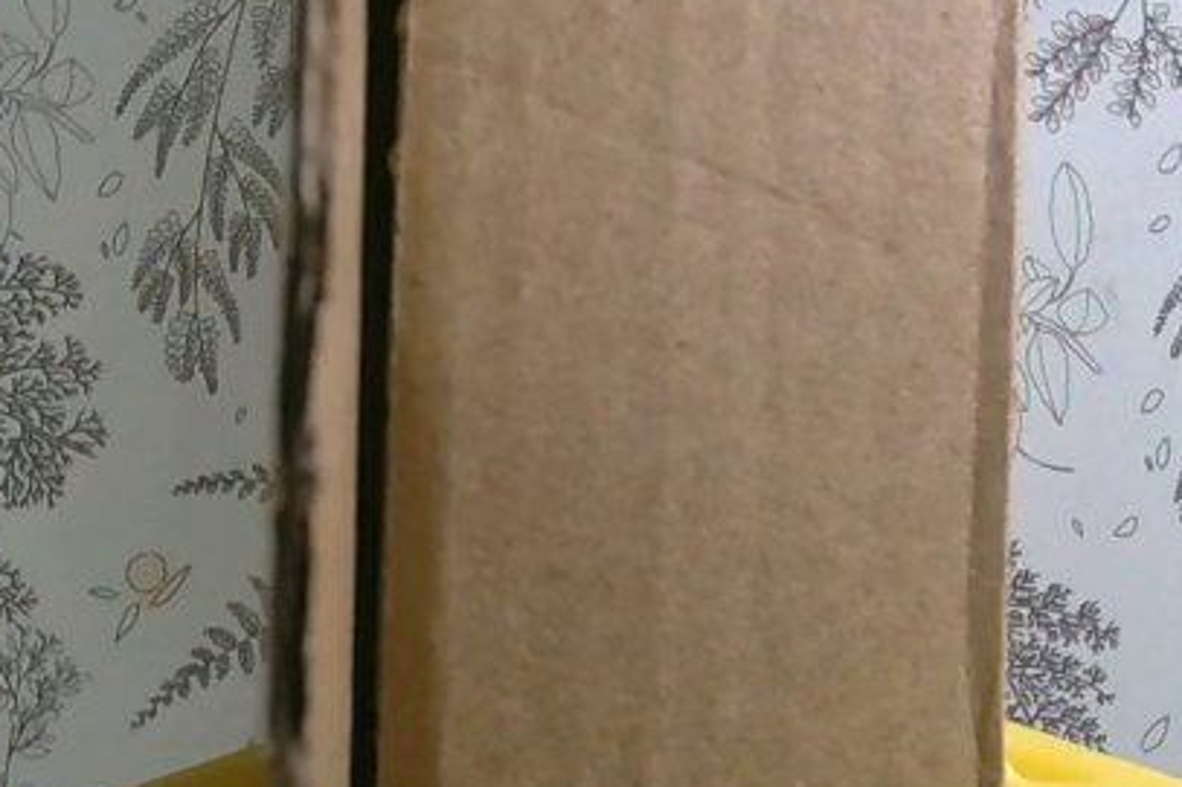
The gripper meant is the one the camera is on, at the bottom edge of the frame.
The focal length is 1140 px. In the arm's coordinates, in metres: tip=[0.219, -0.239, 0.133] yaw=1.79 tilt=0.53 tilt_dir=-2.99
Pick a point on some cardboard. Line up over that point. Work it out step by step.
Cardboard: pixel (704, 352)
Going straight down, the gripper lands at: (641, 775)
Offset right in the image ≈ 0.002 m
Offset up in the image ≈ 0.032 m
Image right, in the arm's axes = (cos(yaw), sin(yaw)) = (cos(1.79), sin(1.79)) = (-0.217, 0.976)
Image up, in the arm's axes = (-sin(yaw), cos(yaw)) = (-0.976, -0.217)
Move = offset right · image right + offset up · image up = 0.002 · (-0.217, 0.976) + 0.032 · (-0.976, -0.217) = (-0.032, -0.005) m
Goal = tip + move = (0.219, -0.239) + (-0.032, -0.005) = (0.187, -0.244) m
Length of the move = √((-0.032)² + (-0.005)²) = 0.032 m
Lined up before the move (within 0.02 m)? 0.032 ≥ 0.02, so no
